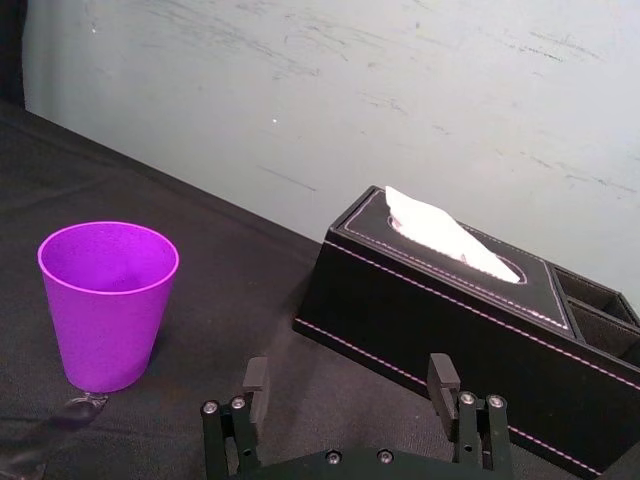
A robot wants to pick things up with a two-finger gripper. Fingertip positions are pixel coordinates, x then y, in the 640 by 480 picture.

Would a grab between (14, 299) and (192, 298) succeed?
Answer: Yes

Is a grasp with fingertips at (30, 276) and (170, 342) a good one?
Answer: Yes

